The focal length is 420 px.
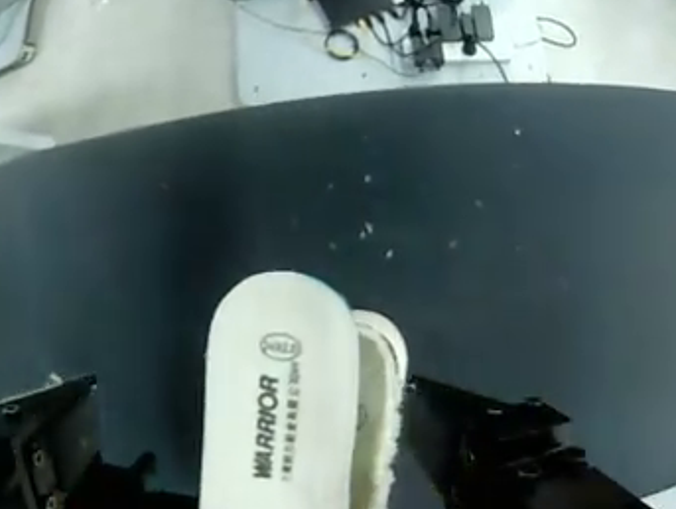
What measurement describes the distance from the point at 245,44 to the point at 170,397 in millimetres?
938

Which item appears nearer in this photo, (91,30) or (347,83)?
(347,83)

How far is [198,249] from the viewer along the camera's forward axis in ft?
1.120

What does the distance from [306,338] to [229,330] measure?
33 mm

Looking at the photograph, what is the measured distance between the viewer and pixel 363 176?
313 millimetres

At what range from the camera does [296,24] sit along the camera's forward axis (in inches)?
37.49

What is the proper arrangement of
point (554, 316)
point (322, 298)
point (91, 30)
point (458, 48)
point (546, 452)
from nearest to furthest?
1. point (546, 452)
2. point (322, 298)
3. point (554, 316)
4. point (458, 48)
5. point (91, 30)

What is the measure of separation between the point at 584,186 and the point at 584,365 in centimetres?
14.1

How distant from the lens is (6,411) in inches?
2.28

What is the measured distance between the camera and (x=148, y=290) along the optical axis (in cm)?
35.4

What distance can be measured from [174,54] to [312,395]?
1239 mm

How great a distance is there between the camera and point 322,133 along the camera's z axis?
1.035 feet

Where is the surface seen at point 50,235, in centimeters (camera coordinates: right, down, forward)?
(-30.9, -1.9, 37.4)

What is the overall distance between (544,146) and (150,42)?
4.132 ft

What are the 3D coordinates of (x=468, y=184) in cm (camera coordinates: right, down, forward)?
(9.9, -5.1, 30.0)

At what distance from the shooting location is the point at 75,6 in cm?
115.7

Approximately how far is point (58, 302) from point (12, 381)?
0.169m

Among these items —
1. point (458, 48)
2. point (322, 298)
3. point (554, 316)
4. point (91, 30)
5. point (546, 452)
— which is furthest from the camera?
point (91, 30)

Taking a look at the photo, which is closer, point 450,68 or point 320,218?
point 320,218

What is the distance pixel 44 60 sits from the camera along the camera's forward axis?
3.928 feet

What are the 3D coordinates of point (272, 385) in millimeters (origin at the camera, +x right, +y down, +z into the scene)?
(-26, 56, 169)

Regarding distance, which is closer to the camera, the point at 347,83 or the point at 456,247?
the point at 456,247

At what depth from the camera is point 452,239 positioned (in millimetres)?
306
